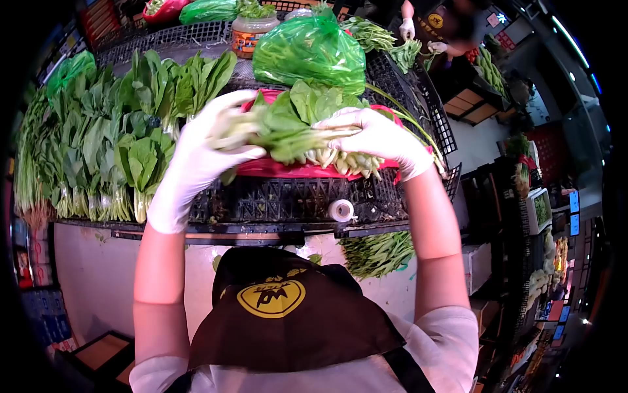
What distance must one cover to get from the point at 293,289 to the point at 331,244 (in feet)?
3.704

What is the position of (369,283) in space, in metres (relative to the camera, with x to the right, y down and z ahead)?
(0.444, 0.655, 1.376)

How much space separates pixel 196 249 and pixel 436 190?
1280mm

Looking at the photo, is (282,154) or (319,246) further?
(319,246)

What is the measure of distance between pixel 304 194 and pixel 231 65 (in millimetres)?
392

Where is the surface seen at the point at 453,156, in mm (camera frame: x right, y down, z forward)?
(1597, -446, 1811)

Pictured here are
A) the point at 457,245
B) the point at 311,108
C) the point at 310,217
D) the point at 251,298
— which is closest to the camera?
the point at 251,298

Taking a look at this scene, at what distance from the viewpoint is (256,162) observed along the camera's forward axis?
0.470 meters

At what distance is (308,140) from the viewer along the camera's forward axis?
293 millimetres

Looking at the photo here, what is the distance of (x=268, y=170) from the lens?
1.575 ft

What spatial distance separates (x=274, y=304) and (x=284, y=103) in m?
0.513

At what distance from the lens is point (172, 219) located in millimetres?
193

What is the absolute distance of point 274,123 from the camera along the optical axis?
0.341 meters

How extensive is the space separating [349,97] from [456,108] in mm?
2341

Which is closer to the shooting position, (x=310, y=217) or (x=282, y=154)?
(x=282, y=154)

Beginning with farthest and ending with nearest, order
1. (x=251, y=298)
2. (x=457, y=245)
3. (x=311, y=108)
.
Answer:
(x=311, y=108) → (x=457, y=245) → (x=251, y=298)

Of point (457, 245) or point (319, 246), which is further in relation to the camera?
point (319, 246)

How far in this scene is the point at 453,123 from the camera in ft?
6.915

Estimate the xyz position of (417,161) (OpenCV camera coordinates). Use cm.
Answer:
(14.0, -4.6, 23.7)

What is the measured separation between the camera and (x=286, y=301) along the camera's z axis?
224mm

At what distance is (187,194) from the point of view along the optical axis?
19.6 cm

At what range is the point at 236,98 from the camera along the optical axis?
18.8cm

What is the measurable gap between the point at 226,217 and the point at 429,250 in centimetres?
48.0
